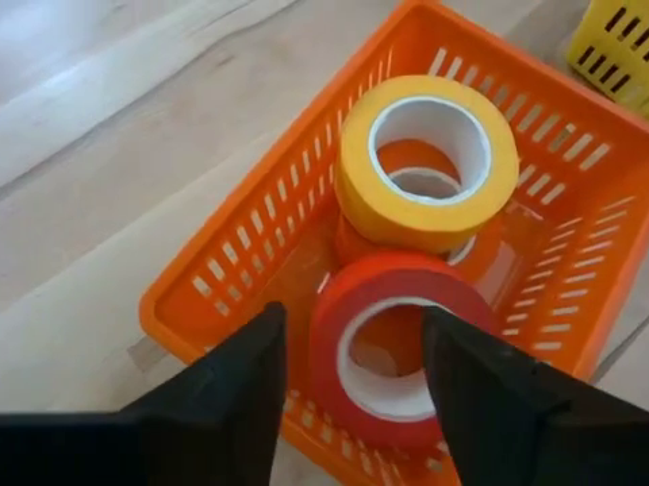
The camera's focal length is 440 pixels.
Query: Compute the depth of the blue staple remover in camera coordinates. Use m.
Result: not in the image
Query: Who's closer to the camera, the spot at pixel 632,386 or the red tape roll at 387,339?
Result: the red tape roll at 387,339
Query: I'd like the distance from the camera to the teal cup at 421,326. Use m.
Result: teal cup not found
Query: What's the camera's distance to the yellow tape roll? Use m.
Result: 0.16 m
